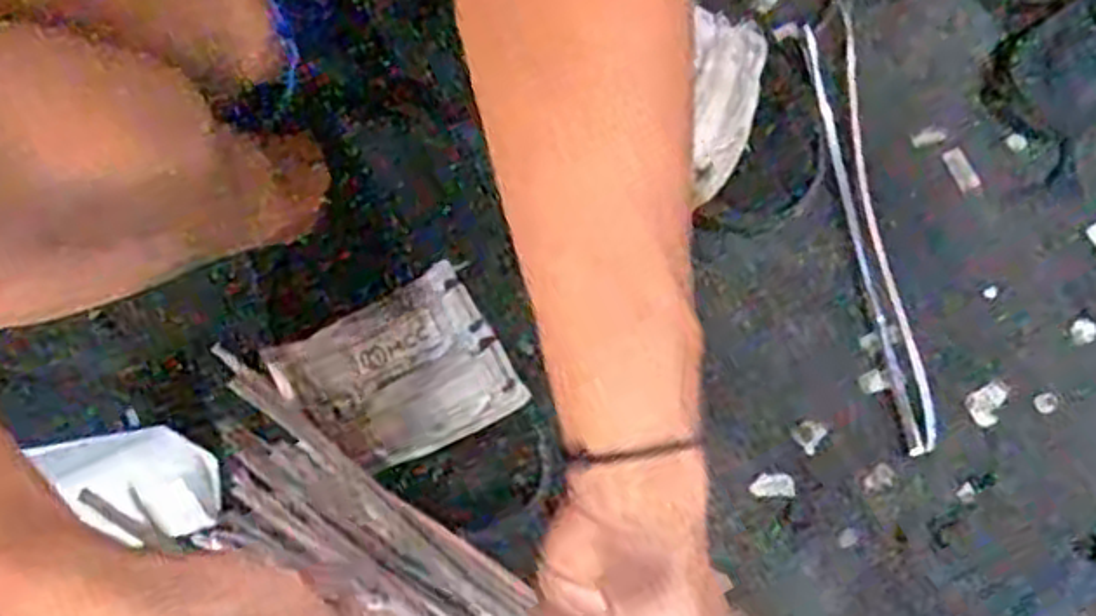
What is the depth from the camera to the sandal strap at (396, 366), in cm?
53.7
